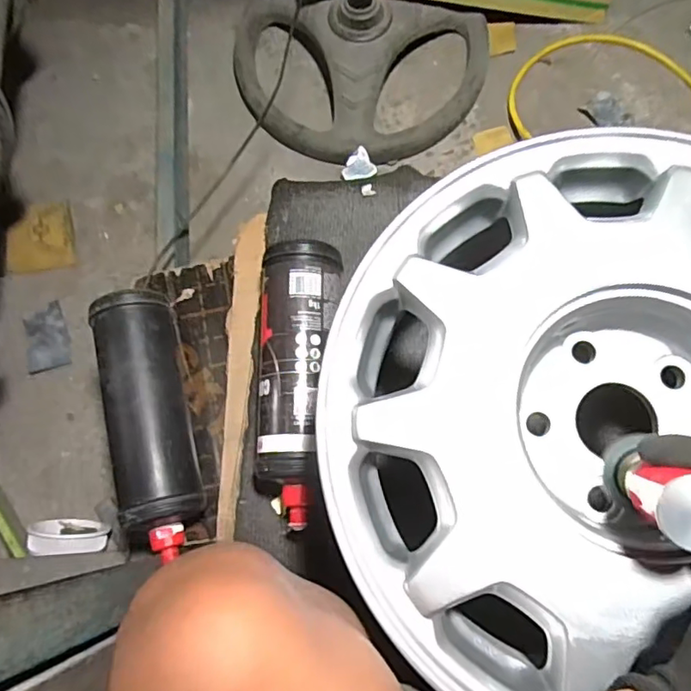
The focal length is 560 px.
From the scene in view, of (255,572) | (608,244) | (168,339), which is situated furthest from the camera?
(168,339)

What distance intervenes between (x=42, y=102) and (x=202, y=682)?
3.228 ft

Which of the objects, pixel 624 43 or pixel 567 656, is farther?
pixel 624 43

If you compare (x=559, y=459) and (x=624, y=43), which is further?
(x=624, y=43)

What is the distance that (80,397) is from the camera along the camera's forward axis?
80.5 cm

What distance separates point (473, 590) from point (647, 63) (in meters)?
0.929

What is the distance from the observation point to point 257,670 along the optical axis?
26.1 cm

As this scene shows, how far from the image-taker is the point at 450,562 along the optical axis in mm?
357

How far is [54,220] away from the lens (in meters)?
0.881

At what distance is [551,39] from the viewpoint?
0.940m

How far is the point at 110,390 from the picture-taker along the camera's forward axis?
21.43 inches

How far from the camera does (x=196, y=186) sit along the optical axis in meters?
0.881

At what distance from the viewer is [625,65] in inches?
35.92

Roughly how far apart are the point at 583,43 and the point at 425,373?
2.645 feet

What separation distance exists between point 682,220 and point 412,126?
565 millimetres

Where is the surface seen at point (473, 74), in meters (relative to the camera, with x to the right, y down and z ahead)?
(0.209, -0.442, 0.909)

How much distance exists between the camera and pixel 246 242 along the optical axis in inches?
25.36

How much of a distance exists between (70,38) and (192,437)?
806mm

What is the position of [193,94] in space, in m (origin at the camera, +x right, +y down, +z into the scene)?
(-0.256, -0.422, 0.940)

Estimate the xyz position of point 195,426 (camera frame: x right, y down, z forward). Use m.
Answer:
(-0.160, 0.086, 0.594)

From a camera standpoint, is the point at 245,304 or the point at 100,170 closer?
the point at 245,304

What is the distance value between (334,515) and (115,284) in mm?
618

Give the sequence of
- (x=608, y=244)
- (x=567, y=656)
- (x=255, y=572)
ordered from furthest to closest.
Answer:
(x=608, y=244)
(x=567, y=656)
(x=255, y=572)
